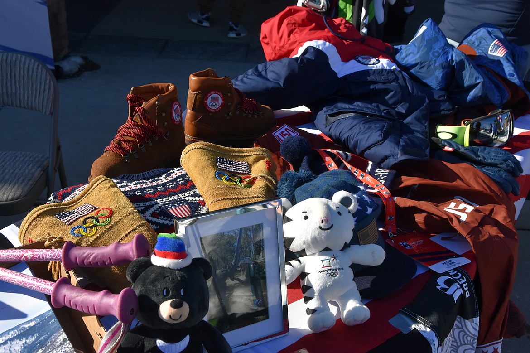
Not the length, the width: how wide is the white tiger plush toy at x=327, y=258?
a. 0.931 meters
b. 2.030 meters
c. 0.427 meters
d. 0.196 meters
d.
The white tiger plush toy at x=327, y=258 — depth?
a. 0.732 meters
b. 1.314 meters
b.
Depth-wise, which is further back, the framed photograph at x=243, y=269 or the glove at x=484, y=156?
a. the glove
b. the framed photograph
a.
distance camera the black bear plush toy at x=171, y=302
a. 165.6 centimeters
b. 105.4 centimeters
b.
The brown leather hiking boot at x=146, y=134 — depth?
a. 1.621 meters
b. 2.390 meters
a.
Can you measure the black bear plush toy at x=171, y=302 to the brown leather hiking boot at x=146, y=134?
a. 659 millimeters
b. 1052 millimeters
a.
